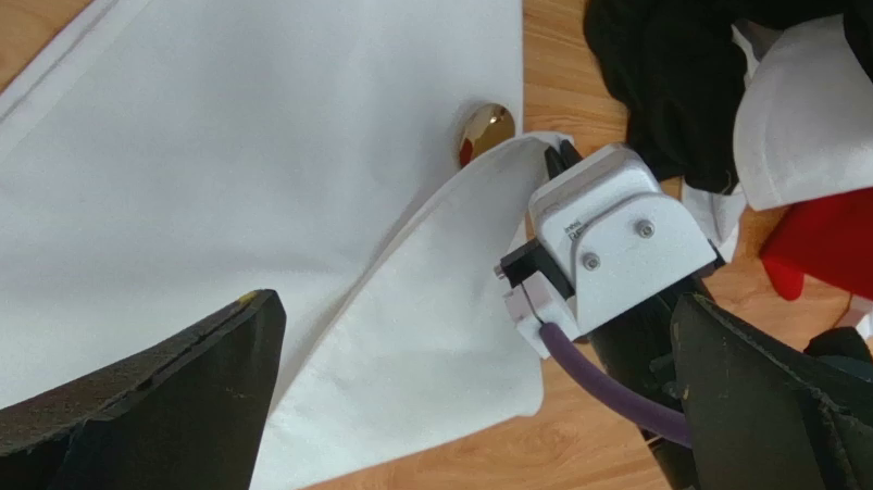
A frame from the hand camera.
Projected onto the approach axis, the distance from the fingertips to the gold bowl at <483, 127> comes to 21.8 cm.
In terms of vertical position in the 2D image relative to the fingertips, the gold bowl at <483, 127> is further up.
